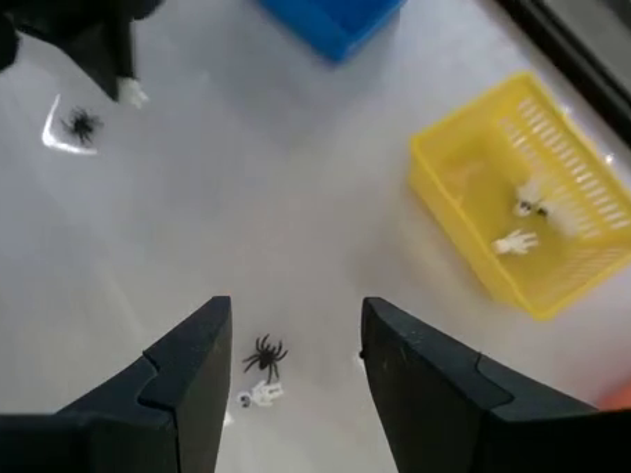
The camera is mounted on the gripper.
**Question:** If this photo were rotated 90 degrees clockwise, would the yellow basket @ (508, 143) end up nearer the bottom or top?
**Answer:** bottom

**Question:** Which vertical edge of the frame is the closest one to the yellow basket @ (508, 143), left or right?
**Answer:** right

